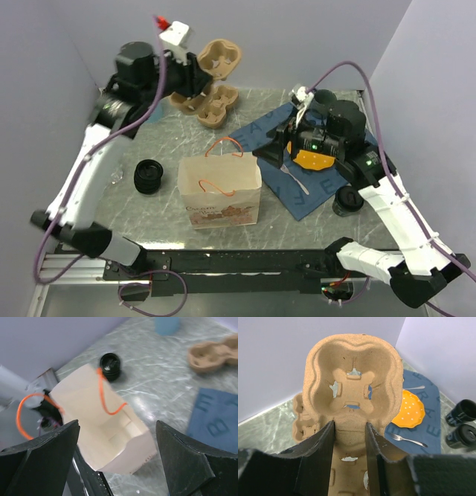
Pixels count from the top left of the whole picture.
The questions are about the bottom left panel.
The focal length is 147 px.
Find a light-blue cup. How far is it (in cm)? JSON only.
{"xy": [167, 324], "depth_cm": 60.6}
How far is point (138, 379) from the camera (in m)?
0.600
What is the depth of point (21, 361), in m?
0.679
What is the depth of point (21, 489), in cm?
7.0
